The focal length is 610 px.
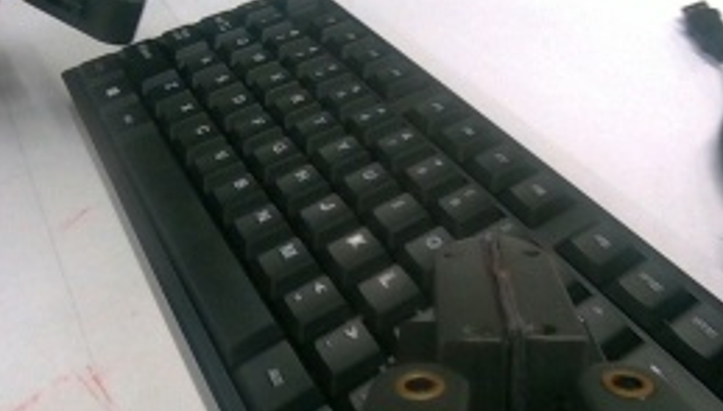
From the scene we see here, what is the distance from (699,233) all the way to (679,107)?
75mm

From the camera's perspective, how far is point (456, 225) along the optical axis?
0.609 feet

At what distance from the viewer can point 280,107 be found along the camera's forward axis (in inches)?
9.55

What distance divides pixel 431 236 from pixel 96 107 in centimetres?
16.0

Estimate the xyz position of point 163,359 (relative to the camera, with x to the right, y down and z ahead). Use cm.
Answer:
(-6.0, 4.7, 18.9)

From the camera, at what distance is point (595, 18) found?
308mm

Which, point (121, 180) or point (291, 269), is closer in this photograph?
point (291, 269)

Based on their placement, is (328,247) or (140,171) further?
(140,171)

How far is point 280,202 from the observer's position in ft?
0.69

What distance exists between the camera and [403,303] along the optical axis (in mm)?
167

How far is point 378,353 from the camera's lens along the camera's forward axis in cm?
15.7

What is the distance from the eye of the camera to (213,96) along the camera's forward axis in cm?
25.4

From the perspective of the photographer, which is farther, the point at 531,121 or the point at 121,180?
the point at 531,121

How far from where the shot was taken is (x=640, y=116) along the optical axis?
0.25 metres

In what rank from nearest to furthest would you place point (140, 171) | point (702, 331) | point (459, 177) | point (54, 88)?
point (702, 331), point (459, 177), point (140, 171), point (54, 88)

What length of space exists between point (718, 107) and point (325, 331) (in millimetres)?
197

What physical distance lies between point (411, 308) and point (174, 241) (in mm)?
82

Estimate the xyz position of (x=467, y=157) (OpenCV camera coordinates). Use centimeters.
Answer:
(3.7, -1.6, 21.1)

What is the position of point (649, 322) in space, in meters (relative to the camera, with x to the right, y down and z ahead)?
(0.077, 0.031, 0.152)

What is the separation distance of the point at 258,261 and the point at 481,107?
0.13 metres

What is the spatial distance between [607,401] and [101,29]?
9.71 inches

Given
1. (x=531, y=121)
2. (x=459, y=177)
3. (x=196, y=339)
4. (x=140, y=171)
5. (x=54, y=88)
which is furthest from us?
(x=54, y=88)

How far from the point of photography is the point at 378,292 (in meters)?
0.17
